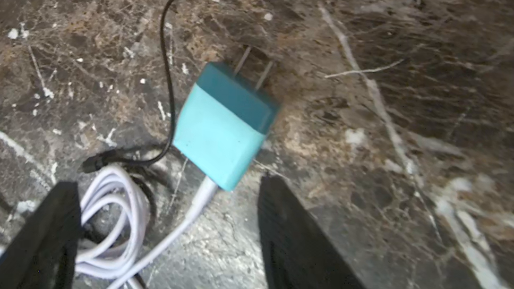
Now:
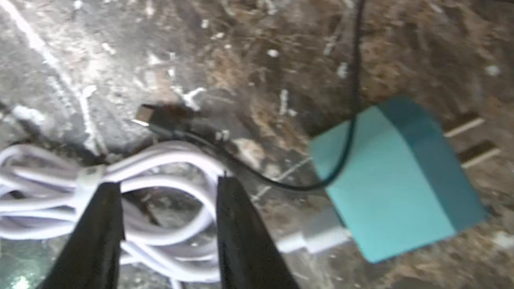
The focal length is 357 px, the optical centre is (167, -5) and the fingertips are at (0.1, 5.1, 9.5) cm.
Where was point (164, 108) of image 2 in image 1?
[97, 156]
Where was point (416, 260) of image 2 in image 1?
[304, 190]
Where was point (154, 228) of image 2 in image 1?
[96, 244]
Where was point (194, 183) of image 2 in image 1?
[114, 193]
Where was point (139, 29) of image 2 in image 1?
[69, 109]
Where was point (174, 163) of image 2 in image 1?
[103, 188]
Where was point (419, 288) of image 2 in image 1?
[321, 217]
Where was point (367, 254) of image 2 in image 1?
[219, 184]
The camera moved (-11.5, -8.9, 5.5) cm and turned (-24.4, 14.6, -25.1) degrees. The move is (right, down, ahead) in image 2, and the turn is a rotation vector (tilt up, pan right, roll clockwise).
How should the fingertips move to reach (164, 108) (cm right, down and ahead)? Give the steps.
Same point in image 1: (97, 156)
Lens distortion: small
With the camera's turn undone = (97, 156) rotated by (24.4, -14.6, 25.1) degrees = (-26, -60)
Disparity in x = -26 - 164 = -190 px
Pixels from centre = -26 - 167 = -193 px
Depth = (focal length · move right - pixels from centre · move ahead) / disparity = (357 · (-11.5) - (-193) · 5.5) / (-190) = (-4105.5 - (-1061.5)) / (-190) = -3044 / (-190) = 16.0 cm
Right of the camera ≈ -0.1 cm
Down from the camera ≈ 4.8 cm
Offset = (right, down, depth) - fingertips = (-0.1, 4.8, 16.0) - (0.1, 5.1, 9.5) = (-0.2, -0.3, 6.5) cm
Between the fingers? no
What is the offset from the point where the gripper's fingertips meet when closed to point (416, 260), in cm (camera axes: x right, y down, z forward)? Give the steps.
Same point in image 1: (304, 190)
Lens distortion: small
With the camera's turn undone = (304, 190) rotated by (24.4, -14.6, 25.1) degrees = (149, 35)
Disparity in x = 149 - 416 = -267 px
Pixels from centre = 149 - 167 = -18 px
Depth = (focal length · move right - pixels from centre · move ahead) / disparity = (357 · (-11.5) - (-18) · 5.5) / (-267) = (-4105.5 - (-99)) / (-267) = -4006.5 / (-267) = 15.0 cm
Right of the camera ≈ 10.5 cm
Down from the camera ≈ 10.4 cm
Offset = (right, down, depth) - fingertips = (10.5, 10.4, 15.0) - (0.1, 5.1, 9.5) = (10.4, 5.3, 5.5) cm
Between the fingers? no
